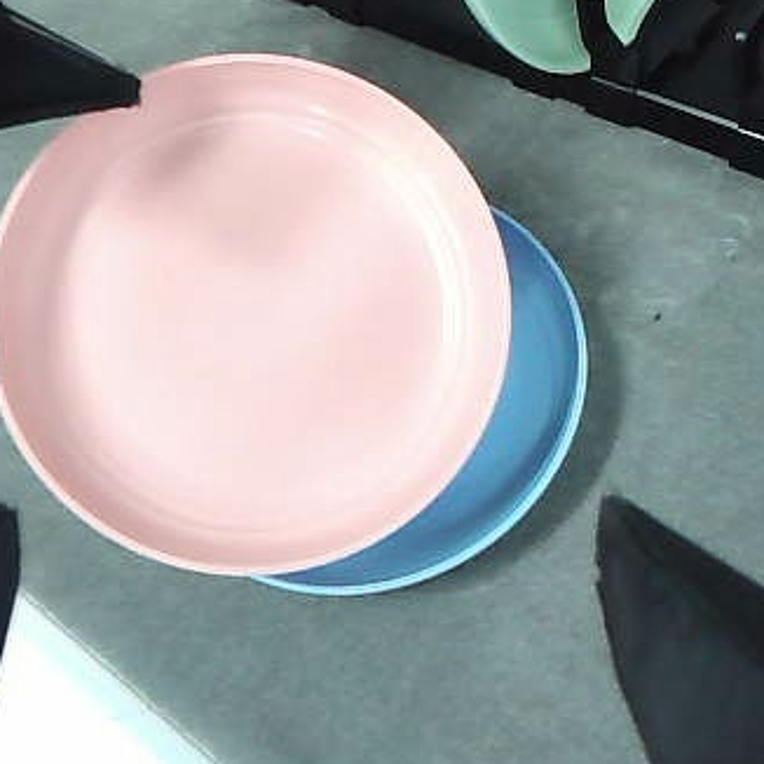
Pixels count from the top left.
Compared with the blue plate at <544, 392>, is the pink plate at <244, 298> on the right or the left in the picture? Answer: Left.
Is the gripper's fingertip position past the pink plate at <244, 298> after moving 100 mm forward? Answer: No.
